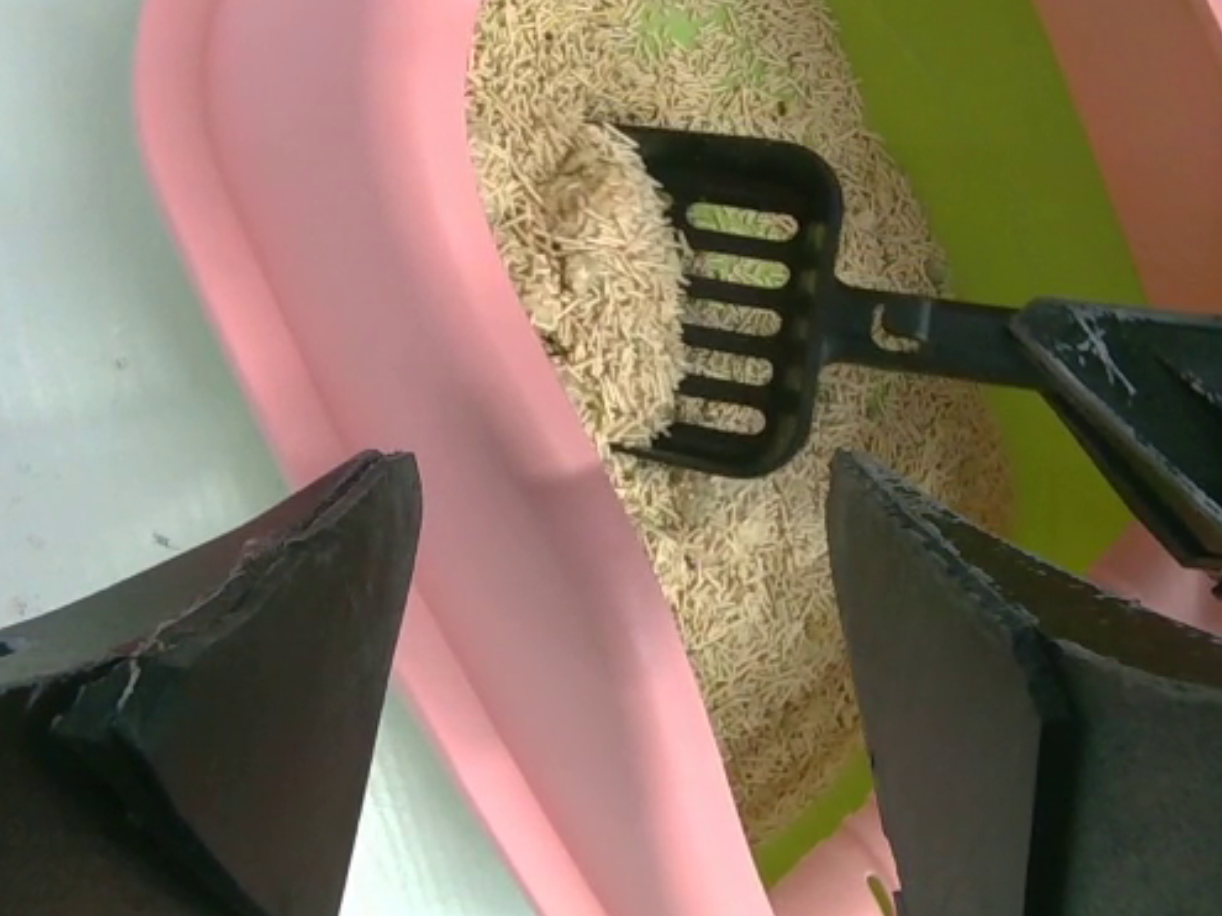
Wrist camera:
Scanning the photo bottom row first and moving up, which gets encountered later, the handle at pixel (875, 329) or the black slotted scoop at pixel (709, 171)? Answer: The black slotted scoop.
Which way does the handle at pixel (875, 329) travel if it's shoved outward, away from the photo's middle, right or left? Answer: Right.
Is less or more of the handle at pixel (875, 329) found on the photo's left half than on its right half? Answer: Less.
